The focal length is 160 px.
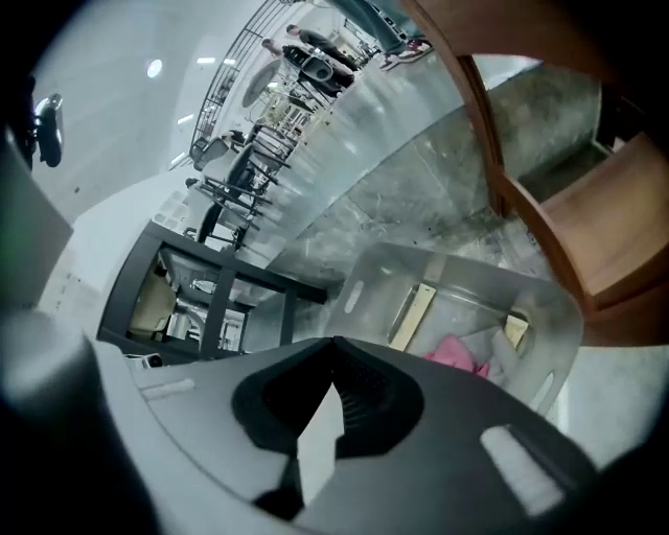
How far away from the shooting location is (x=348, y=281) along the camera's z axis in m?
0.34

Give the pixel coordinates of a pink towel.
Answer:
(456,353)

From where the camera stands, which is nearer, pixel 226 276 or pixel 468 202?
pixel 468 202

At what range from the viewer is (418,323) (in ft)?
1.29

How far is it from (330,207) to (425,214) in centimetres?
25.7

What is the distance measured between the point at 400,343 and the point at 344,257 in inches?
12.86

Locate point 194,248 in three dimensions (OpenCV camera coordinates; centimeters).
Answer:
(-45.4, -3.9, 40.5)

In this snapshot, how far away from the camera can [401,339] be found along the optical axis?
0.41 meters

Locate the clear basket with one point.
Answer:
(378,268)

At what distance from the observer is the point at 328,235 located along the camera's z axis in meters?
0.46

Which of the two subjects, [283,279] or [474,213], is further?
[283,279]

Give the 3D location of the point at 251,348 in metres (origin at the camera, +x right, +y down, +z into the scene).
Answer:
(-0.488, 0.504, 0.769)

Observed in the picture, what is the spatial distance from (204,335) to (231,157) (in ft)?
5.60

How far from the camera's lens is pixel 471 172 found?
270mm

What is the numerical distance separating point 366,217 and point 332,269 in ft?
0.90

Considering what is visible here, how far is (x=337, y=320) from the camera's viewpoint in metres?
0.34

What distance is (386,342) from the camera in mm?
432

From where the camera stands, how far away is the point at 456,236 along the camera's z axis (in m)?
0.40

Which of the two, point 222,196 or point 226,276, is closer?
point 226,276
